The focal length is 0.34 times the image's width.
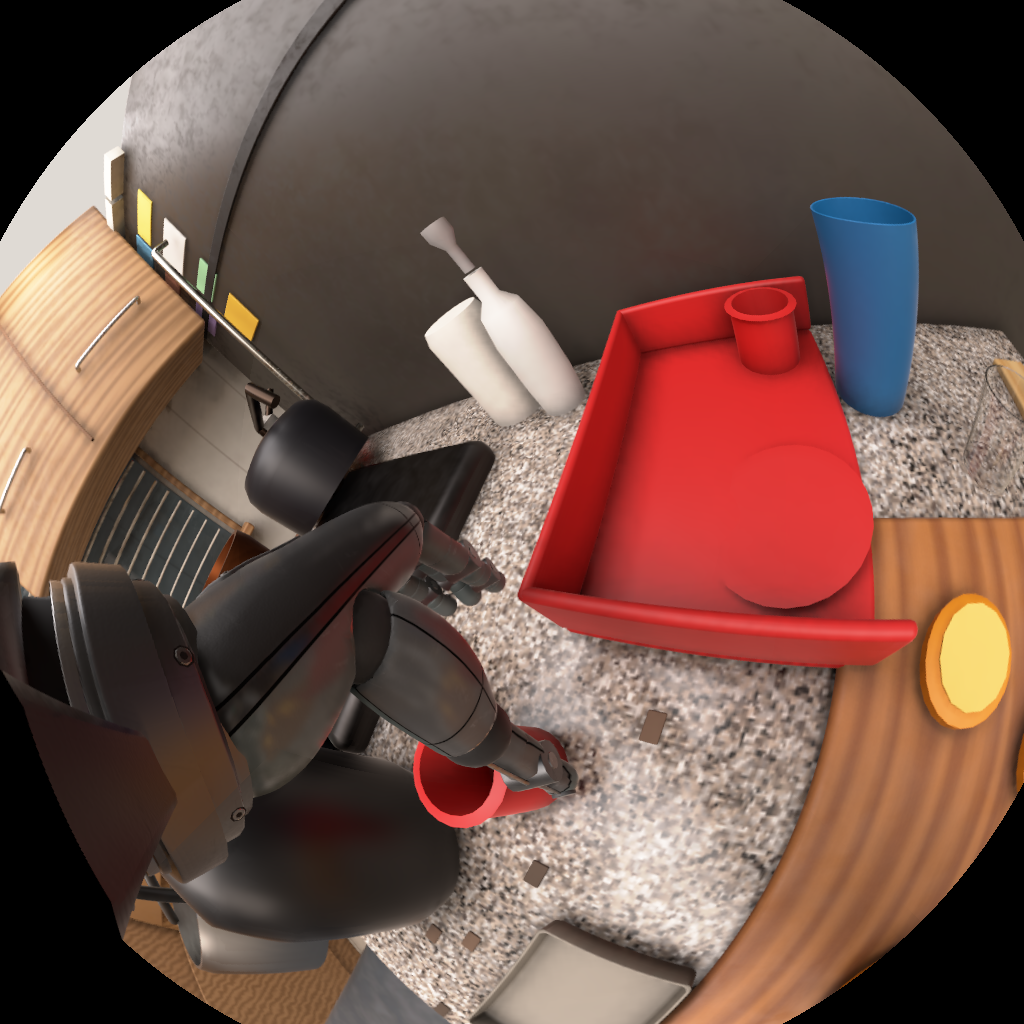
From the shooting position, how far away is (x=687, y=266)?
0.34 metres

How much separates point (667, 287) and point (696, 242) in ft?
0.27

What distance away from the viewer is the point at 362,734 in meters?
0.35

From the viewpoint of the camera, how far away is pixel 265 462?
626 mm

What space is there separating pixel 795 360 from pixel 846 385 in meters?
0.07

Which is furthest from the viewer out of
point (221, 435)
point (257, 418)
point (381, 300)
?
point (221, 435)

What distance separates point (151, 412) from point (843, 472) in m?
1.63

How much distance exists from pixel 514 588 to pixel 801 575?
0.916 ft

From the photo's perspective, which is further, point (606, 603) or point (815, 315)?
point (815, 315)

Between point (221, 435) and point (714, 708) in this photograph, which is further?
point (221, 435)

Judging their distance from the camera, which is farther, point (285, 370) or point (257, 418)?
point (285, 370)

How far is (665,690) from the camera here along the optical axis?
227 mm

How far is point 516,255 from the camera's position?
1.365ft

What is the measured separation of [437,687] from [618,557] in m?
0.24

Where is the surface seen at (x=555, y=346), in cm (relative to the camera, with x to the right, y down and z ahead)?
(5.9, -22.6, 43.7)

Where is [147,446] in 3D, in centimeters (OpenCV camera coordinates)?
(-143.0, -25.7, 81.3)

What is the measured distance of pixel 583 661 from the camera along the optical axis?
28.1 centimetres

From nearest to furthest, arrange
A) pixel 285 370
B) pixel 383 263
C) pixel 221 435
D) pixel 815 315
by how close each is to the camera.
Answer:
pixel 815 315
pixel 383 263
pixel 285 370
pixel 221 435

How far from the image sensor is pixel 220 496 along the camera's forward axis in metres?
1.08

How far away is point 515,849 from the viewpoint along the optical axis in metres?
0.20

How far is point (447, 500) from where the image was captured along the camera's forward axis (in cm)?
47.7

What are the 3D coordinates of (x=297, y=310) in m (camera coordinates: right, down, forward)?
(-0.522, -0.490, 0.638)

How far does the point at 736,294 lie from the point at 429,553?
1.375ft
